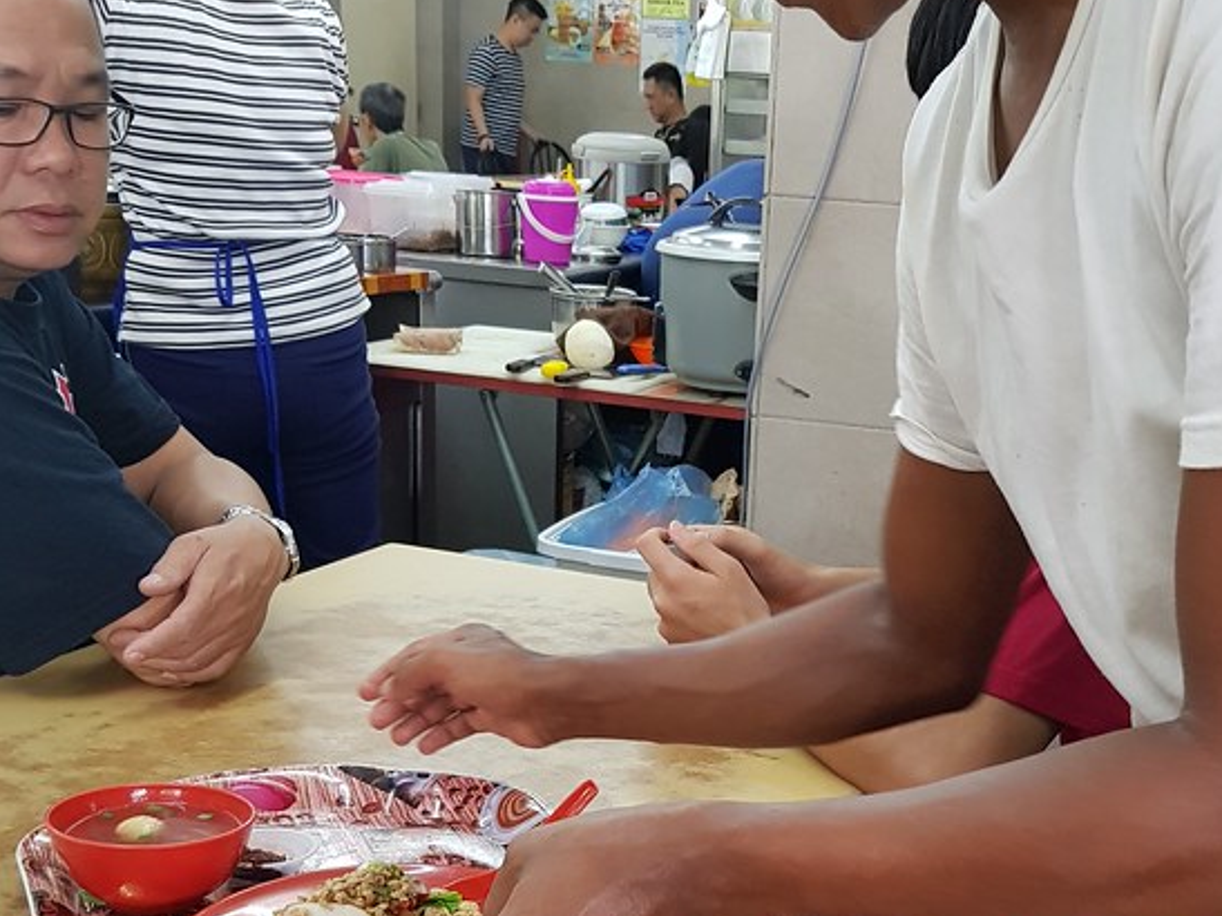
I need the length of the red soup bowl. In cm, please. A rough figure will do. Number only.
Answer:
11
